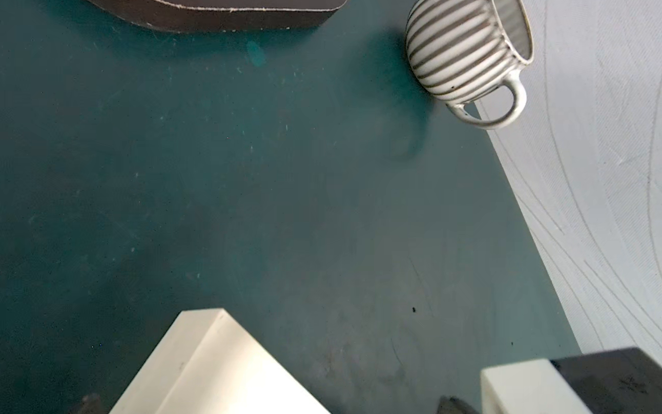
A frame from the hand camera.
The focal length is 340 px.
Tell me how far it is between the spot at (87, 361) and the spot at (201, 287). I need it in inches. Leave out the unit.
1.9
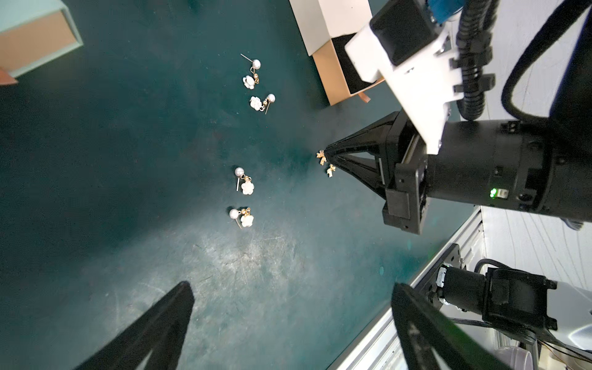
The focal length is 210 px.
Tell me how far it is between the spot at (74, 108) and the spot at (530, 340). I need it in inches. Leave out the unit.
22.1
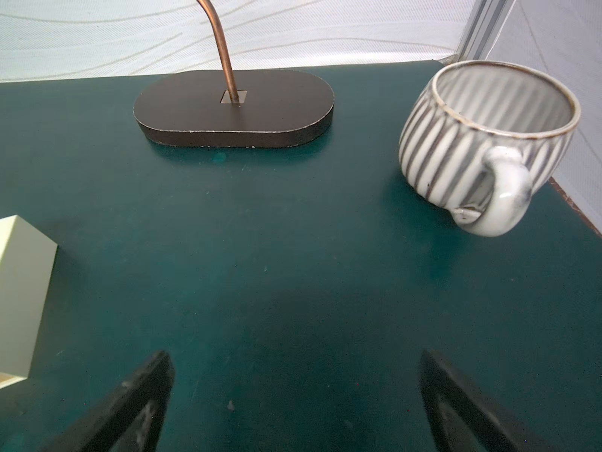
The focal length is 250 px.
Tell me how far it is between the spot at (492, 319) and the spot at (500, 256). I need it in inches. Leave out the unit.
2.1
